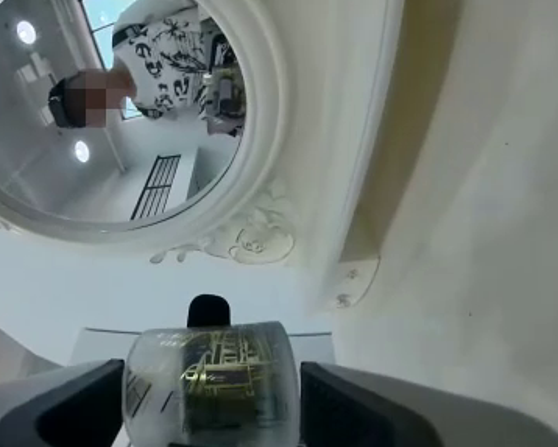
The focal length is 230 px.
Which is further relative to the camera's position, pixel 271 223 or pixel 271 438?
pixel 271 223

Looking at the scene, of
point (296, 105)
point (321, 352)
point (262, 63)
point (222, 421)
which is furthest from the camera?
point (321, 352)

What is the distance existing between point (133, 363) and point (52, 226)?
52.6 cm

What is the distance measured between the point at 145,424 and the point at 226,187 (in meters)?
0.321

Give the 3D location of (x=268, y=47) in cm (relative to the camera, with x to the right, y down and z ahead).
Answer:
(-0.1, -18.6, 22.6)

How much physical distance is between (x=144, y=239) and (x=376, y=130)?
0.422m

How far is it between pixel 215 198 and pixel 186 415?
326mm

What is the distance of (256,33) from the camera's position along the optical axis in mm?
213

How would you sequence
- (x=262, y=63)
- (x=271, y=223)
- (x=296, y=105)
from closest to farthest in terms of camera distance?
(x=262, y=63) → (x=296, y=105) → (x=271, y=223)

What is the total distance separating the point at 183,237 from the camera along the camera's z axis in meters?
0.421

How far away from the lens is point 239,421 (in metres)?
0.081

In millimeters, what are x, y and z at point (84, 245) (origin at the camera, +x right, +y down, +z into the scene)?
(-408, 41, 388)

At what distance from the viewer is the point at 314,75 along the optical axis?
0.260 meters

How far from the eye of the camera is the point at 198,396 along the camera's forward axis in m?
0.079

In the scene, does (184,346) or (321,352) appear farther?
(321,352)

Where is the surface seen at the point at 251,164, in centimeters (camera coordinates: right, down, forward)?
(-3.6, -8.3, 32.7)

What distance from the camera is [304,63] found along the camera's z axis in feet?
0.821

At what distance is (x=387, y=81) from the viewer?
173 millimetres

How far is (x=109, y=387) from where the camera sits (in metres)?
0.066

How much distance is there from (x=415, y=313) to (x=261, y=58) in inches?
14.04

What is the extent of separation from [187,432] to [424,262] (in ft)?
1.001

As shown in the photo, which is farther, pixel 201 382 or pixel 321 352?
pixel 321 352

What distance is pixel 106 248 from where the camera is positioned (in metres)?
0.404
